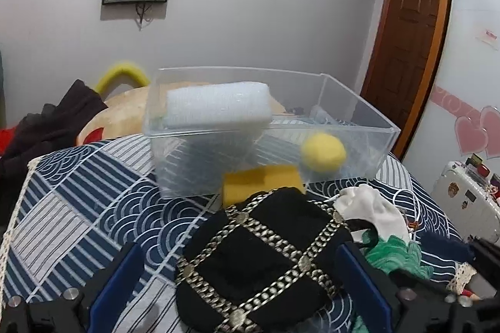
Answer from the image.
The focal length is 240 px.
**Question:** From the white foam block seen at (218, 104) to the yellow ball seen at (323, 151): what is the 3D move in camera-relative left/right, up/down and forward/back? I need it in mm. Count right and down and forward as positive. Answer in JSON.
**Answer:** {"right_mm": 94, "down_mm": 27, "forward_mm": 51}

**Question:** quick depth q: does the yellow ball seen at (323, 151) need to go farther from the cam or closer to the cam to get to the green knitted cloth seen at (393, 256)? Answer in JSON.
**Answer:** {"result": "closer"}

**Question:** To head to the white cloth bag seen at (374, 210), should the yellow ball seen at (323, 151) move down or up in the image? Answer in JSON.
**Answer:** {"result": "down"}

